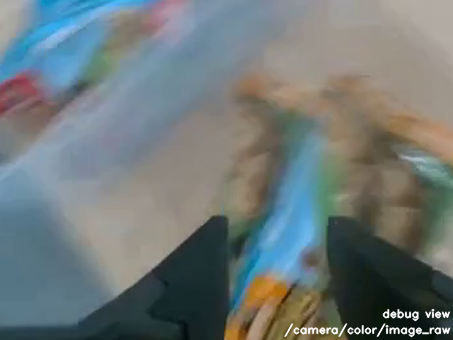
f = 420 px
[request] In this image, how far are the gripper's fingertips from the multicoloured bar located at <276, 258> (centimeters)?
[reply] 5.4
